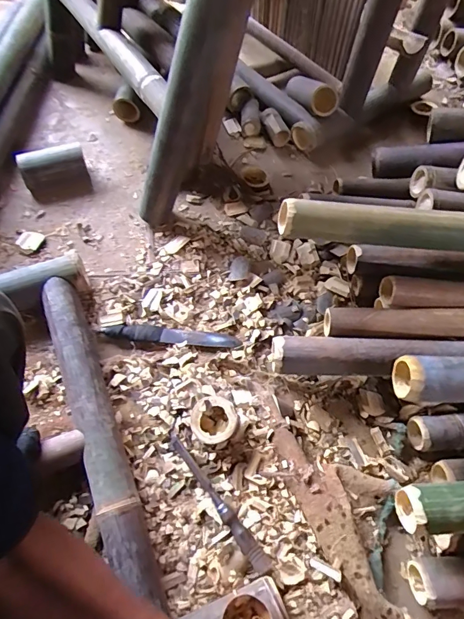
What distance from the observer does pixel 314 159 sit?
105.1cm

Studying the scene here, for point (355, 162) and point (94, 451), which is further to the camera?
point (355, 162)

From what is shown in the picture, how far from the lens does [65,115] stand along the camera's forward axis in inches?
42.06

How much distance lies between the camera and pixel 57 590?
351mm

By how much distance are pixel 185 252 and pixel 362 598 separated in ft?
2.184

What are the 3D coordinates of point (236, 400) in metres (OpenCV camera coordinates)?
(0.008, 0.161, 0.723)

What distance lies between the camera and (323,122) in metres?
1.019

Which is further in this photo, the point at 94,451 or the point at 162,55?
the point at 162,55

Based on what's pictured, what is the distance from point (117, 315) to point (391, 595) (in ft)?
2.128

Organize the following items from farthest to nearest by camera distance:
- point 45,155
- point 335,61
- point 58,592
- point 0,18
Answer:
point 0,18
point 335,61
point 45,155
point 58,592

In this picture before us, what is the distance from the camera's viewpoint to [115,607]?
357 millimetres

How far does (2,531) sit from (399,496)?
53.2 centimetres

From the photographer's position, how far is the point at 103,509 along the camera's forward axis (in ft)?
1.925

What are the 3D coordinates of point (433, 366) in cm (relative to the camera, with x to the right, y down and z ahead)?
(29.4, 8.3, 59.6)

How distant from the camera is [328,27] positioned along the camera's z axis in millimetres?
982

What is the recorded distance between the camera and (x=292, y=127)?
1.020 meters

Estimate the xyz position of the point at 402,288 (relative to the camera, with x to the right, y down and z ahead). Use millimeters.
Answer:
(292, -35, 699)

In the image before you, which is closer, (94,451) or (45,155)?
(94,451)

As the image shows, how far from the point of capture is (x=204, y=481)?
2.158ft

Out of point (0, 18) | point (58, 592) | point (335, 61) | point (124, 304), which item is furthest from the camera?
point (0, 18)

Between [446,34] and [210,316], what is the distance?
114.8cm

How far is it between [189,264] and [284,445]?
16.12 inches

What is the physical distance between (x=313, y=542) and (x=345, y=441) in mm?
164
